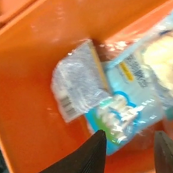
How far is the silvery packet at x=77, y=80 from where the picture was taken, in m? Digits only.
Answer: 0.299
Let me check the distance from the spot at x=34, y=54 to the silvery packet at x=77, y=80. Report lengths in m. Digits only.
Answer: 0.053
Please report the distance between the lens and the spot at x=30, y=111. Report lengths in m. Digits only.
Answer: 0.279
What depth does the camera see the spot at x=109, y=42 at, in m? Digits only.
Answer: 0.312
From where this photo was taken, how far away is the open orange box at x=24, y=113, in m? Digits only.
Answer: 0.271
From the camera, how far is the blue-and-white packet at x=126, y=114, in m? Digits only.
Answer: 0.282
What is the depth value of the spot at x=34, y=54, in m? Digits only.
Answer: 0.284
